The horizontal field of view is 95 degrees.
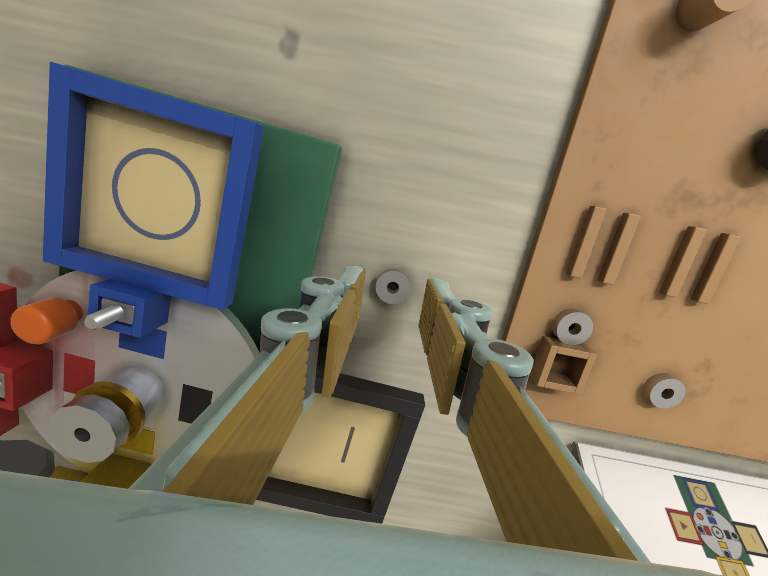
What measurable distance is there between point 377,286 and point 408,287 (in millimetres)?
21

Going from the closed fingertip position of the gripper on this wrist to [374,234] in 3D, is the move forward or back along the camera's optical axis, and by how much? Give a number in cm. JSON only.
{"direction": "forward", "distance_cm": 4.5}

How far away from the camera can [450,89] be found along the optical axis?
0.218m

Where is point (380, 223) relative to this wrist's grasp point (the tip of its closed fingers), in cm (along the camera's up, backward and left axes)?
(5.7, -4.2, 0.7)

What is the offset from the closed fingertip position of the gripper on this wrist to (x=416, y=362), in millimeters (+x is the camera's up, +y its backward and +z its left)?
(-44, -70, -20)

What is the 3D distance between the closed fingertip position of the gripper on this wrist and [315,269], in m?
0.080

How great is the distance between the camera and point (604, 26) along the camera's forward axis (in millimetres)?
202

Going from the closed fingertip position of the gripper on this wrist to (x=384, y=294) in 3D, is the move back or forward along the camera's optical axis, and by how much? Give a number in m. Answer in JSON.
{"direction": "forward", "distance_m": 0.048}

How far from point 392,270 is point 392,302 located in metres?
0.023

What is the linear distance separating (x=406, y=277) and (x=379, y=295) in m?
0.023

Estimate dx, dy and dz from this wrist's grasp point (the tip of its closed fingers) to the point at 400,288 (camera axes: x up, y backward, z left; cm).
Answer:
(1.2, -4.6, -0.7)

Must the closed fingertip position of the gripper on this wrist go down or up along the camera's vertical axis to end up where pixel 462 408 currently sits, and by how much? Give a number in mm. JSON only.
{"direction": "down", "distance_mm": 32}

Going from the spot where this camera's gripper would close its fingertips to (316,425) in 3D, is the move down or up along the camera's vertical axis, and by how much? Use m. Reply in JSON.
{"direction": "down", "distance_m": 0.076}

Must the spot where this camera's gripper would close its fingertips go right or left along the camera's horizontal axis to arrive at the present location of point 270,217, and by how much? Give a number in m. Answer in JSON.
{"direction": "left", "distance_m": 0.078}

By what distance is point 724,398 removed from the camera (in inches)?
10.27

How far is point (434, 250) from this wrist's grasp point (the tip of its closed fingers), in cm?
6.8

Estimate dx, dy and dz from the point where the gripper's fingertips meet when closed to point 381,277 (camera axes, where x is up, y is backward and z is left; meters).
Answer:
(0.020, -0.045, 0.007)

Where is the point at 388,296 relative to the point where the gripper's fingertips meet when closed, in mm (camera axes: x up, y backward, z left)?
(7, -48, 2)

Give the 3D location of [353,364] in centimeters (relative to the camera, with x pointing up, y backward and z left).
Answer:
(-5.9, -27.2, 2.3)

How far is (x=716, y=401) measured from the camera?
0.859 feet
